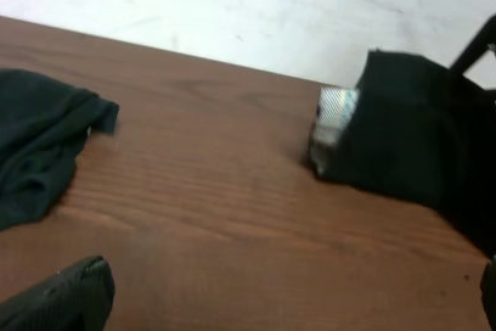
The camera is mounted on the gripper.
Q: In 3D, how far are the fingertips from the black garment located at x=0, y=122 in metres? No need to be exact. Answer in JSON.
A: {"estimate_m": 0.33}
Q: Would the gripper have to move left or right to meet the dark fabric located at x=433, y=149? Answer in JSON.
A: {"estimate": "right"}
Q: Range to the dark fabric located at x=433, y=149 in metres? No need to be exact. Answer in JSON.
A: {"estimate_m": 0.39}
